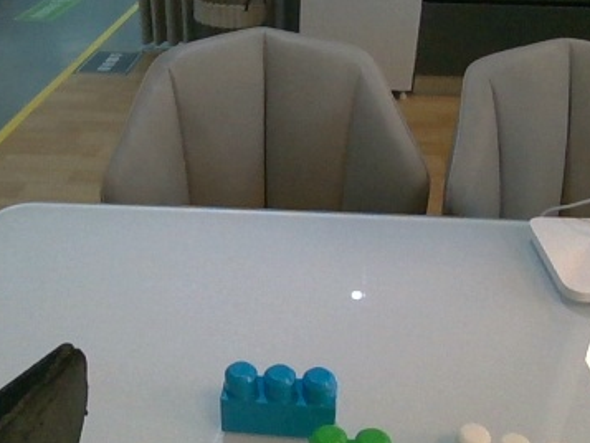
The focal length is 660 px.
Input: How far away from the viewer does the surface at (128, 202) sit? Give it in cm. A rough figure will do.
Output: 95 centimeters
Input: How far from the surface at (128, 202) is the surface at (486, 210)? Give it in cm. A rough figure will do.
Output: 52 centimeters
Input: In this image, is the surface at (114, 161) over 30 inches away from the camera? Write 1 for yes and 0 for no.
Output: 1
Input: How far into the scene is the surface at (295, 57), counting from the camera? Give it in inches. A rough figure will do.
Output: 39 inches
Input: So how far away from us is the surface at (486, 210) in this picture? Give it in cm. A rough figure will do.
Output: 95 centimeters
